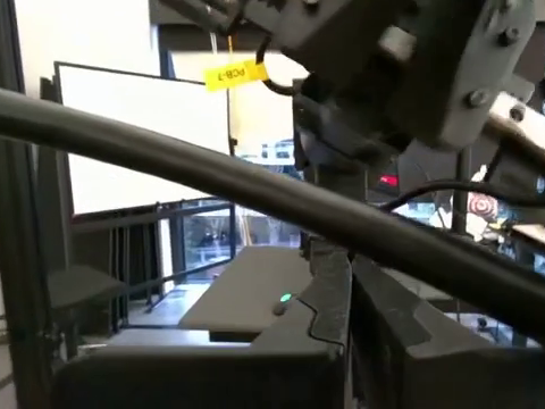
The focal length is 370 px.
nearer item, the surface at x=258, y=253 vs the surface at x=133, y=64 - the surface at x=258, y=253
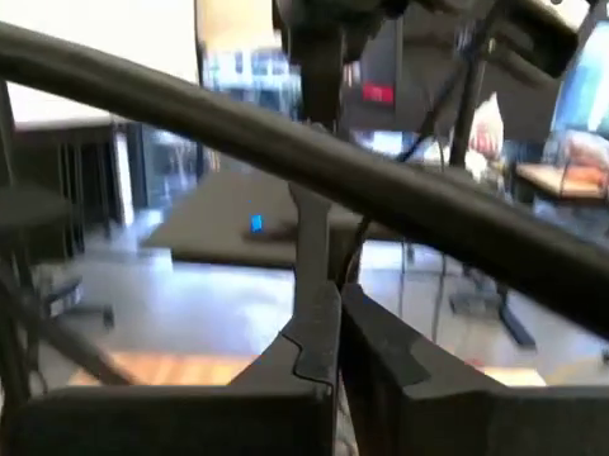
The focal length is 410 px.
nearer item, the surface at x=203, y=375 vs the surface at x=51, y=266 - the surface at x=203, y=375
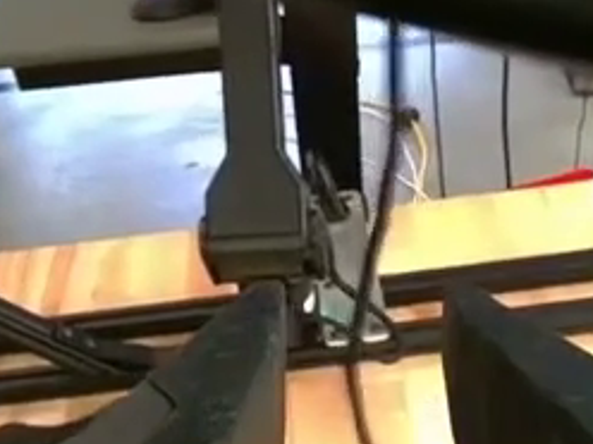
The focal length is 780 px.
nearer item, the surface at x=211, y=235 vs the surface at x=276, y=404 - the surface at x=276, y=404
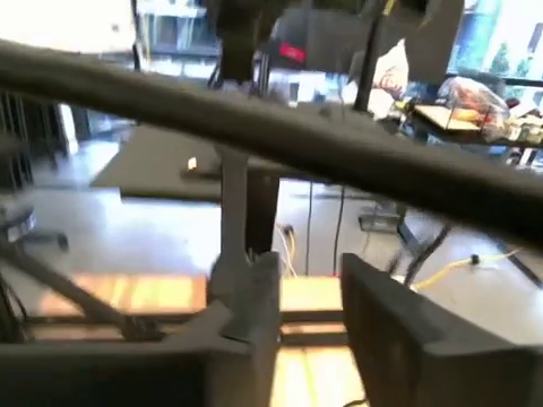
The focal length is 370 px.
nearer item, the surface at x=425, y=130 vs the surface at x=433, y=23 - the surface at x=425, y=130
